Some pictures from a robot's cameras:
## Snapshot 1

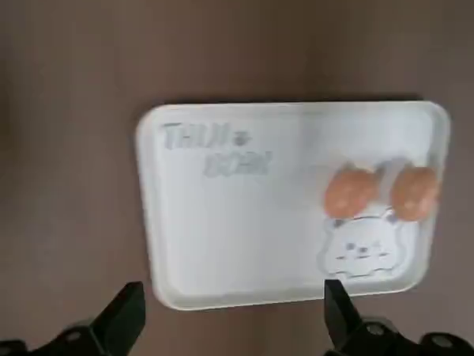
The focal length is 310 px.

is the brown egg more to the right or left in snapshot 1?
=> right
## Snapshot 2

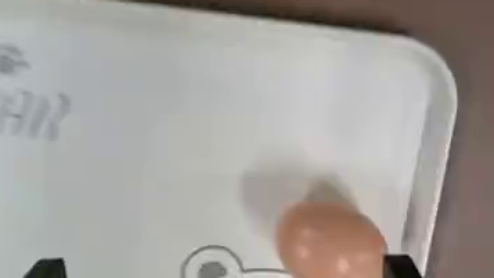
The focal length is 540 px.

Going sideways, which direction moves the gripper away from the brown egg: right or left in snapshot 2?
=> left
